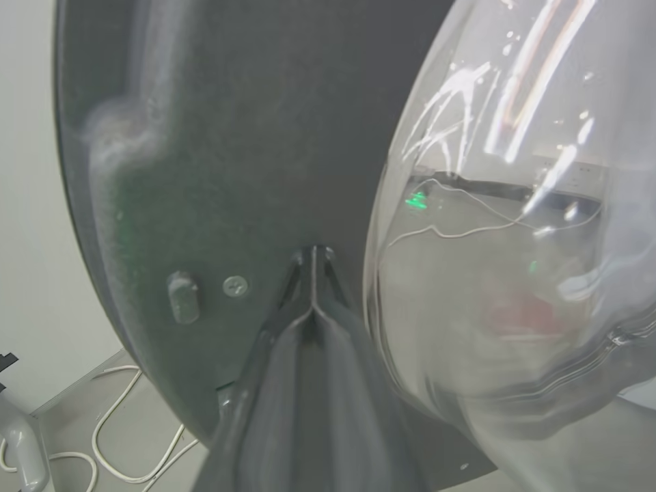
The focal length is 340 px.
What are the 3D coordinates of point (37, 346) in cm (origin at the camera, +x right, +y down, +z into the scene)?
(-61.1, 21.3, 67.6)

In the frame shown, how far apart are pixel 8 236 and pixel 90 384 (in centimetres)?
44.3

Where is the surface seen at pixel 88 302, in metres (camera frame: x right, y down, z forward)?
(-0.523, 0.124, 0.714)

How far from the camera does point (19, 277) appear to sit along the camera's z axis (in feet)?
1.982

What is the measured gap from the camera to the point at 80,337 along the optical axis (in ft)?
2.425

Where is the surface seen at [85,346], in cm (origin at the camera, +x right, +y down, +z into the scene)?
(-56.1, 23.2, 75.4)

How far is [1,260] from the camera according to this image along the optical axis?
57.3 cm

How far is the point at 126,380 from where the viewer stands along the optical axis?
0.812 metres

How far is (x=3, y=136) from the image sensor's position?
0.497 metres

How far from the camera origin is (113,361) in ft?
2.718

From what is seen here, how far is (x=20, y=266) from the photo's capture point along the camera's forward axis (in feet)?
1.963

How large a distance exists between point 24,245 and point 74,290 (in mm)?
140

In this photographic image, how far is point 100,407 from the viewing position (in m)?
0.756

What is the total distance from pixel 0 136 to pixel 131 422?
60.5 centimetres

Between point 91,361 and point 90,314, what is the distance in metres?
0.136

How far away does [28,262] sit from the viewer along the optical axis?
0.604 metres

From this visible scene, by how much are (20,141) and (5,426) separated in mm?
553
